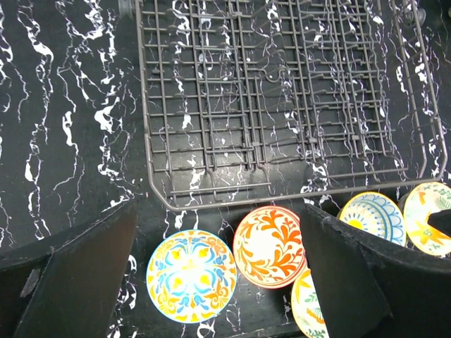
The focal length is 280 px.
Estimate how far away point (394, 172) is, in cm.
50.9
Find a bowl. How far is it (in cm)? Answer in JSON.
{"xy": [192, 267], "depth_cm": 41.2}
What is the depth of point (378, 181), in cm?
50.0
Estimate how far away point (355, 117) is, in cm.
50.5
